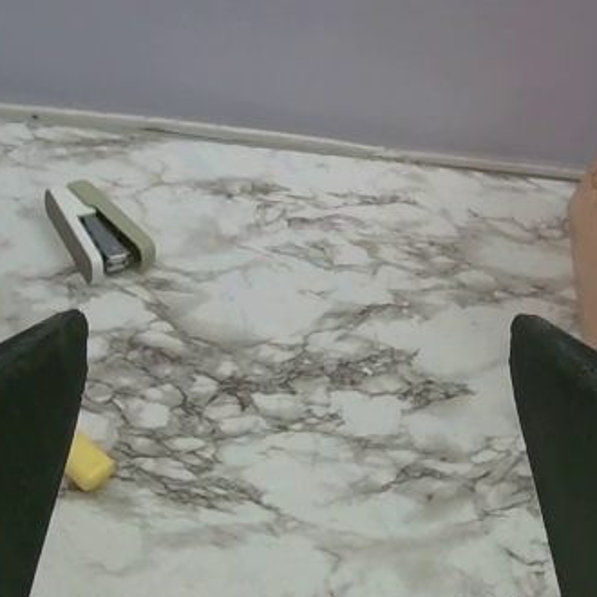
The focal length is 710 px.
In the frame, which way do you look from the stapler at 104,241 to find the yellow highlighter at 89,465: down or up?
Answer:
Down.
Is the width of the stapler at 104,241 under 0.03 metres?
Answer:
No.
